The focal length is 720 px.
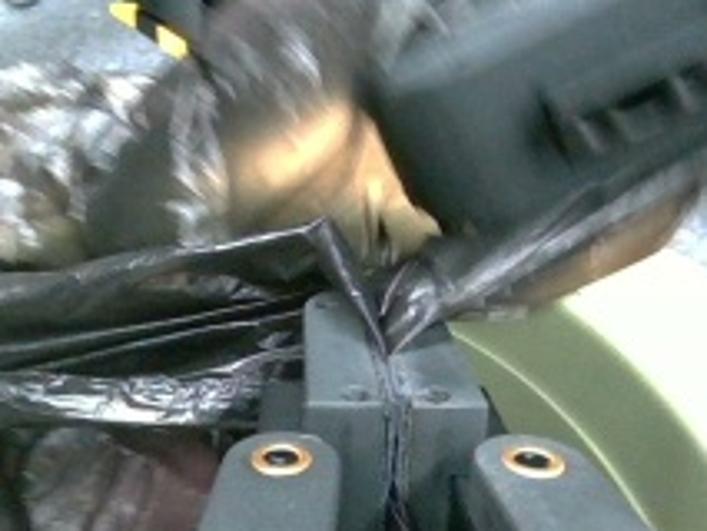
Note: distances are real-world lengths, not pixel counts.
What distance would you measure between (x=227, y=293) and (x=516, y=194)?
0.158 feet

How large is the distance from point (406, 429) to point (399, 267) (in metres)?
0.025

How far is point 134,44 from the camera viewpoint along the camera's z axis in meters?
1.571

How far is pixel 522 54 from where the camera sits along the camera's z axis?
8.7 centimetres

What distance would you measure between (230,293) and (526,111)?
5.3cm

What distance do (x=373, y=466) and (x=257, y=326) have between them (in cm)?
4.3

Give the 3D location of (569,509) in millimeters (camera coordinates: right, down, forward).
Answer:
(20, 23, 67)

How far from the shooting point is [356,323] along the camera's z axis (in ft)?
0.326

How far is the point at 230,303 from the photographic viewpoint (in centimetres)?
11.7

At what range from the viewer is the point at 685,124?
0.091m

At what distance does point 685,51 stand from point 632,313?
404mm

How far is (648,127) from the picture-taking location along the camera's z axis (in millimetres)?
89

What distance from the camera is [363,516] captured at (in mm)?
82

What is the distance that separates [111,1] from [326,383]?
177.5 centimetres

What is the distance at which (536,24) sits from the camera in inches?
3.40

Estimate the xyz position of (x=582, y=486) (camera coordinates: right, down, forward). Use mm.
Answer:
(22, 22, 71)

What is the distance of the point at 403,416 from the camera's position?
8.4 centimetres

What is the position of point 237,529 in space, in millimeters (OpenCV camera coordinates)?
(-10, 23, 62)
